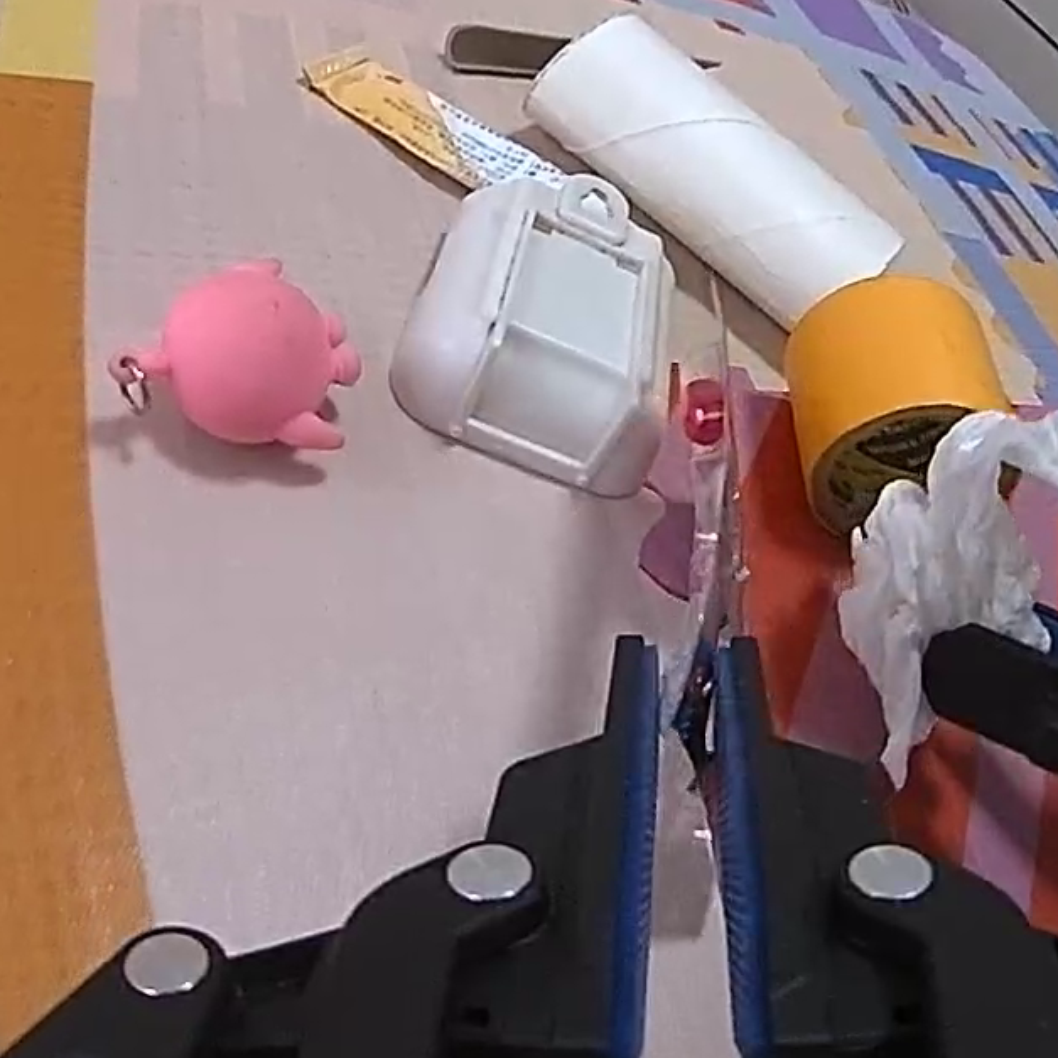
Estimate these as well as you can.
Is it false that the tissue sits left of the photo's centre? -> yes
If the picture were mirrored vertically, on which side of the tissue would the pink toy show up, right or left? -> left
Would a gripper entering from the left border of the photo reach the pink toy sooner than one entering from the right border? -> yes
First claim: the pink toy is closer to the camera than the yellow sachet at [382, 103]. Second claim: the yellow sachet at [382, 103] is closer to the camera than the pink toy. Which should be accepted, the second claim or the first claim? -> the first claim
